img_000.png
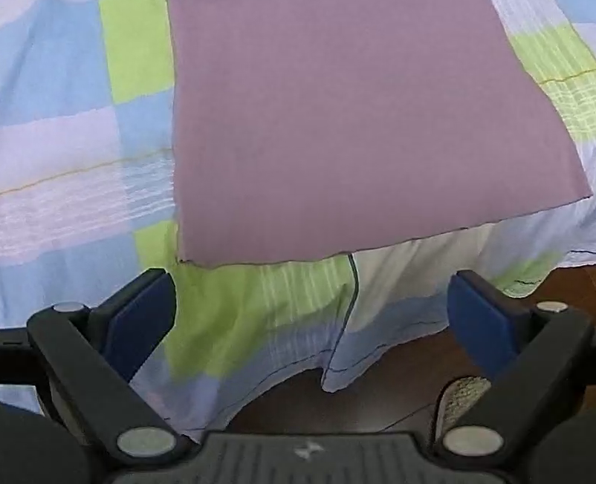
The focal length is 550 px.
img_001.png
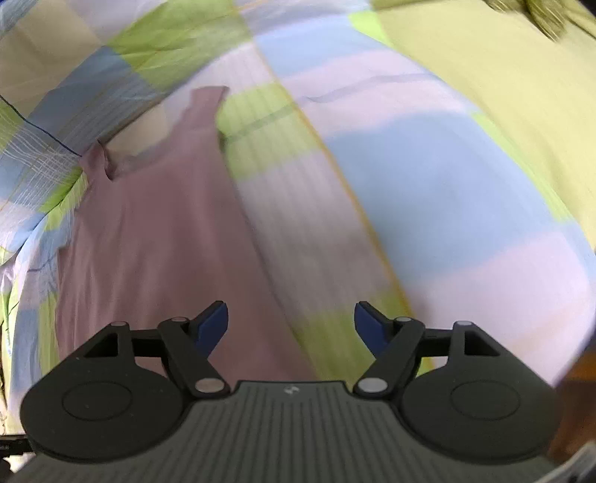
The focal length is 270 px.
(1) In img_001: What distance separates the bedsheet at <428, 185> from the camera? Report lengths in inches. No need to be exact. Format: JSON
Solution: {"value_in": 8}
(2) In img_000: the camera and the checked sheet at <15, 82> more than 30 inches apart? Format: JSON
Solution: {"value": false}
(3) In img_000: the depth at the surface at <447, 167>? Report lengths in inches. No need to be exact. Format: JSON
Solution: {"value_in": 19}
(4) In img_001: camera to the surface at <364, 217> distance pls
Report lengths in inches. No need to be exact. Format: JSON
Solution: {"value_in": 8}
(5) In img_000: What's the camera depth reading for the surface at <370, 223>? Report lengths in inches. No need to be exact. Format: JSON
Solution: {"value_in": 18}
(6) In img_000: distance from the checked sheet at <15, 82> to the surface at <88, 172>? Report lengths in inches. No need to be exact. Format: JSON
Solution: {"value_in": 6}
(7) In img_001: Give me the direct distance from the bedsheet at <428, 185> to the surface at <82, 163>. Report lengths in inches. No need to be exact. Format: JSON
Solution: {"value_in": 20}
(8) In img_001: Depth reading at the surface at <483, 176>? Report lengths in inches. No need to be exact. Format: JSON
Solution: {"value_in": 7}
